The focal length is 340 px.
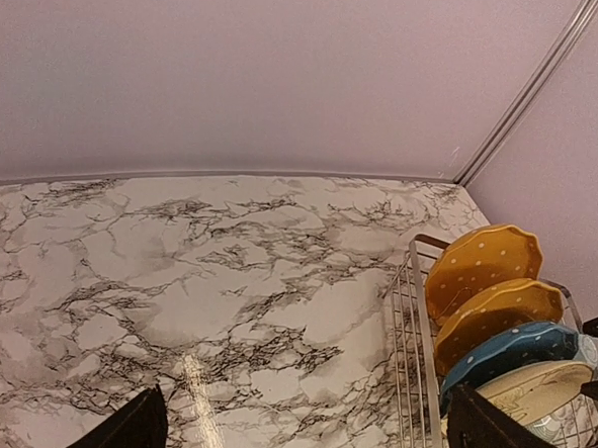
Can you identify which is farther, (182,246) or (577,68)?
(577,68)

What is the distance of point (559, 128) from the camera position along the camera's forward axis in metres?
0.619

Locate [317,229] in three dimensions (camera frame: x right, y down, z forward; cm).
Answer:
(2.9, 0.8, 53.9)

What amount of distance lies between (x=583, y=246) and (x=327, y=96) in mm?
643

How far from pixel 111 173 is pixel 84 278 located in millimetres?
196

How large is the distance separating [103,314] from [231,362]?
156mm

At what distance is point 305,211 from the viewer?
1.827 feet

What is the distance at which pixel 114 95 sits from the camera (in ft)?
1.295

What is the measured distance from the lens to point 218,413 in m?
0.310

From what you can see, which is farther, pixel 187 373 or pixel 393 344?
pixel 393 344

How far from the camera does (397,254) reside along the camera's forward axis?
568 mm

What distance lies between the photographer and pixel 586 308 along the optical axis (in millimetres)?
562

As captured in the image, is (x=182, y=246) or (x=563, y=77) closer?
(x=182, y=246)

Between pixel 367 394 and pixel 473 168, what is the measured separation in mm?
697

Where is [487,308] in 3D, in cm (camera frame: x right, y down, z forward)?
(21.9, 9.8, 34.8)

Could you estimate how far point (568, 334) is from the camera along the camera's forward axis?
0.947 ft

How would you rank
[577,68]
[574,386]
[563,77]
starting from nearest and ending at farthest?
[574,386]
[577,68]
[563,77]

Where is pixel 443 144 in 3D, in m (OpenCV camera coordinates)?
(0.336, -0.188, 0.734)

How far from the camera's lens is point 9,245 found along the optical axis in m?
0.331

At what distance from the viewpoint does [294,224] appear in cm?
53.1

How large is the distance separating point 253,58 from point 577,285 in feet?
2.625

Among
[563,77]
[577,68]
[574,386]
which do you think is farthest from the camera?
[563,77]

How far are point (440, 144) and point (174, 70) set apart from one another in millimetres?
590
